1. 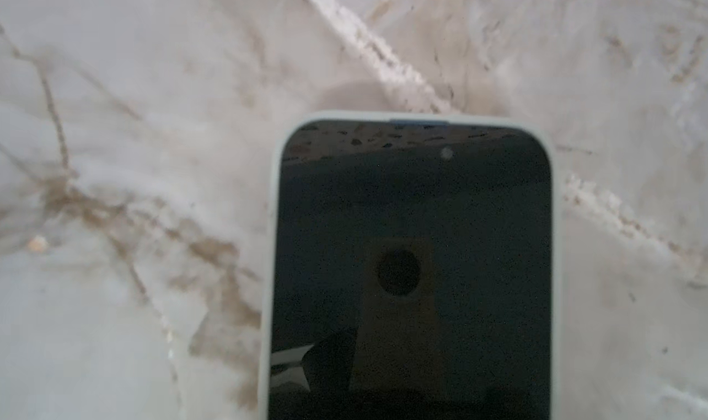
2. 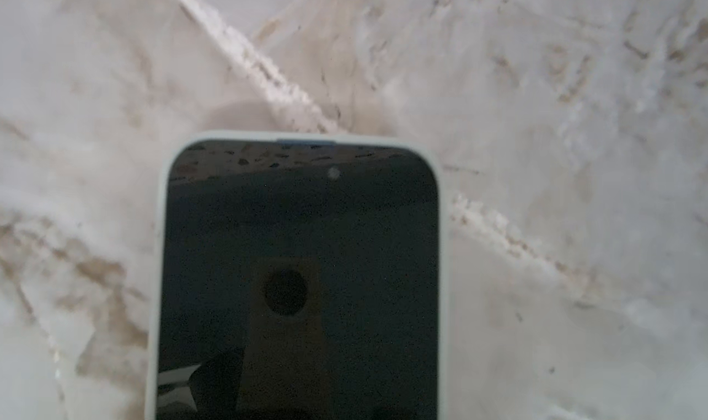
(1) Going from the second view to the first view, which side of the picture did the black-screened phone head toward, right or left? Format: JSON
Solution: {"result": "right"}
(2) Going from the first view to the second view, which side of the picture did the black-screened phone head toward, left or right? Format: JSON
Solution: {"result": "left"}
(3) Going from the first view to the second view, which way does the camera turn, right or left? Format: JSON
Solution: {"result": "right"}
